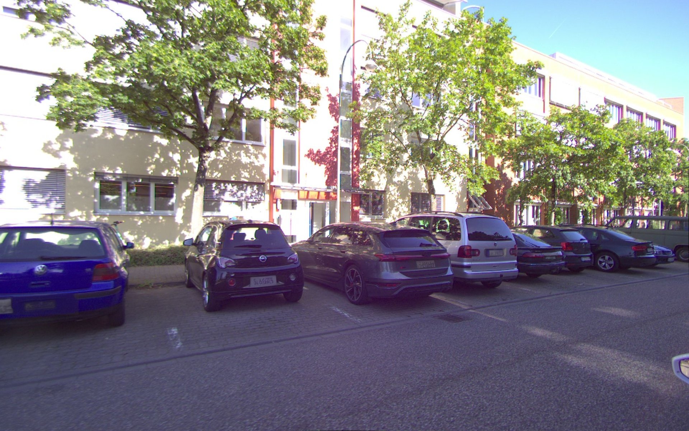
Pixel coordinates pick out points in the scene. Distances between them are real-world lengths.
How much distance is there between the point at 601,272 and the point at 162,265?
13264 millimetres

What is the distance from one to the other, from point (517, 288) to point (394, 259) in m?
3.96

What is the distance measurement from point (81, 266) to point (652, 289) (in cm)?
1130

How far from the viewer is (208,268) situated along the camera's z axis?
5623 millimetres

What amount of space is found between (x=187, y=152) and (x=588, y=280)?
15.4 m

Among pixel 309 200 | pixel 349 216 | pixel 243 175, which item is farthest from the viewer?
pixel 349 216

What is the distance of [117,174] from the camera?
14.4 meters

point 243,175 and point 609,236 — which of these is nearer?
point 609,236

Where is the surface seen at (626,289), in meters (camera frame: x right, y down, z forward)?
(6.44, 1.58, 8.14)

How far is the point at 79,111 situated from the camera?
8.36m

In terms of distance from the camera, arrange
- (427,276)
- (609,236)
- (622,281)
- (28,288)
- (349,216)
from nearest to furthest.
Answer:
1. (28,288)
2. (427,276)
3. (622,281)
4. (609,236)
5. (349,216)

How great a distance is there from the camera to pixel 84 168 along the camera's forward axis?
539 inches

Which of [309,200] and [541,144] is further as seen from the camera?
[541,144]

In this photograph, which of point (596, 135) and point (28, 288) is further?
point (596, 135)

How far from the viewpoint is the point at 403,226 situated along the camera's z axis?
680 cm

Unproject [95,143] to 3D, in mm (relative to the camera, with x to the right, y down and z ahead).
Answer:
(-9843, -2790, 13852)

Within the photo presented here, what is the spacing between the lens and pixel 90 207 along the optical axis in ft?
45.4

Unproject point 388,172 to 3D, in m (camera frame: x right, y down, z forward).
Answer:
(2.12, -2.29, 18.31)

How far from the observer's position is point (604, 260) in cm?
1177

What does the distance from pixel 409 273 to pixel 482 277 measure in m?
2.20

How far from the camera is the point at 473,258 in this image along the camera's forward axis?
7.38 m

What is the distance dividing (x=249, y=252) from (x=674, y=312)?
289 inches

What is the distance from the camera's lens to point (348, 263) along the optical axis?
679cm
